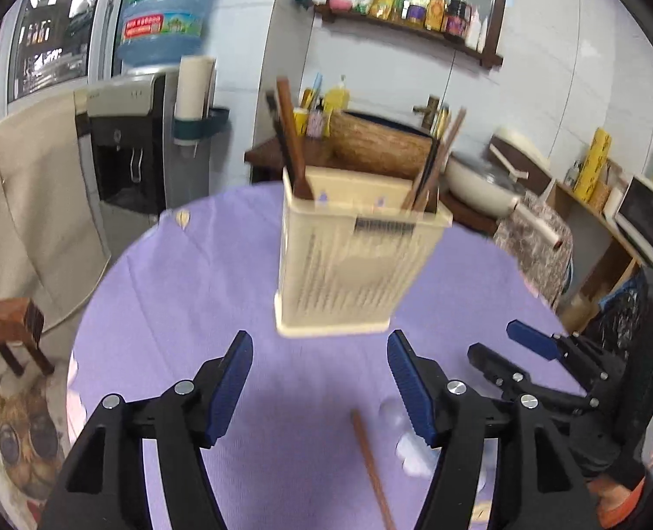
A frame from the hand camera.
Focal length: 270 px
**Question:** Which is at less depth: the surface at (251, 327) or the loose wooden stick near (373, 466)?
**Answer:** Between the surface at (251, 327) and the loose wooden stick near (373, 466), the one that comes first in depth is the loose wooden stick near (373, 466).

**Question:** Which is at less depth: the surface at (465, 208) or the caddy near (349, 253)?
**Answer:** Between the surface at (465, 208) and the caddy near (349, 253), the one that comes first in depth is the caddy near (349, 253).

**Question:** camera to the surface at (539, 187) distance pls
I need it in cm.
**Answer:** The camera is separated from the surface at (539, 187) by 77.0 centimetres.

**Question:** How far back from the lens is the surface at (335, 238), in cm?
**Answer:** From the viewpoint of this photo, the surface at (335, 238) is 20.0 centimetres away.

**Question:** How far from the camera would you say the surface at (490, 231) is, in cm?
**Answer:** The z-distance from the camera to the surface at (490, 231) is 69.8 centimetres.

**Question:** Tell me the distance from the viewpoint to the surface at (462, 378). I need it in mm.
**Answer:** Relative to the camera, the surface at (462, 378) sits at a depth of 268 millimetres.

